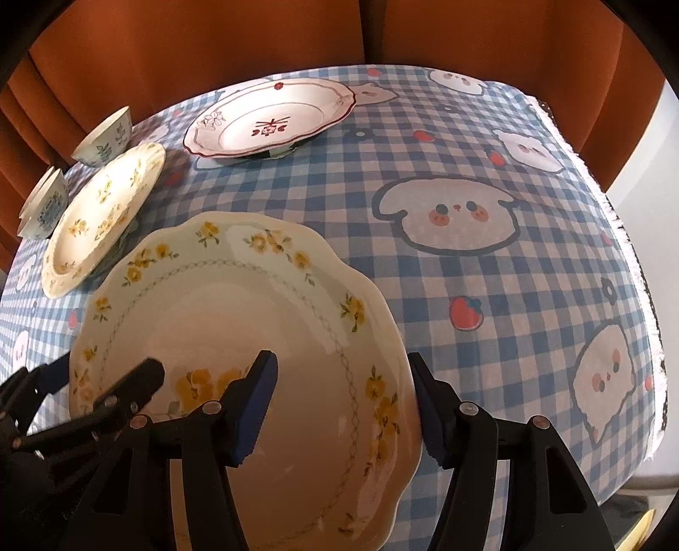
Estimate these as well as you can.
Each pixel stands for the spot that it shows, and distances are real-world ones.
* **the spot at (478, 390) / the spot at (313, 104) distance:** 305 millimeters.
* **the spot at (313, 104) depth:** 236 millimeters.
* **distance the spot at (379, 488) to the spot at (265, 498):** 63 millimeters.
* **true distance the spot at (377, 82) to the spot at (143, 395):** 429 millimeters.
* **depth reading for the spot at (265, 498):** 98 millimeters.
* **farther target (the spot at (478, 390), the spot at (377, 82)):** The spot at (377, 82).
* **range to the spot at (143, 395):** 95 millimeters.
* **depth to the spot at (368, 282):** 109 millimeters.
